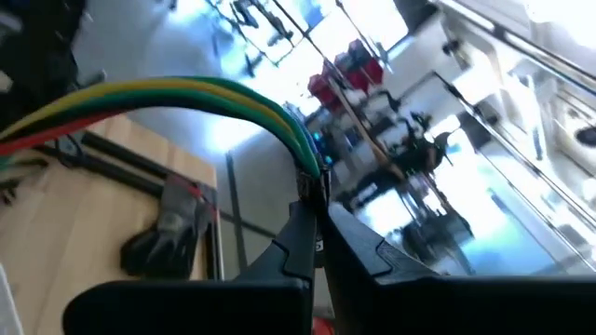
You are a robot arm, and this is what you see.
1. Say the depth of the point at 515,145.
a) 3.9 m
b) 2.2 m
c) 0.7 m
d) 1.2 m
a
2. the point at 30,202 vs the point at 275,191, which is further away
a) the point at 30,202
b) the point at 275,191
b
3. Camera distance of the point at 536,238?
a) 2.0 m
b) 11.7 m
c) 3.6 m
d) 6.5 m
c
4. Out of the point at 502,67 and the point at 151,21, which is closer in?
a) the point at 502,67
b) the point at 151,21
b
5. the camera and the point at 267,33 less than 7.7 m apart?
a) Yes
b) No
a
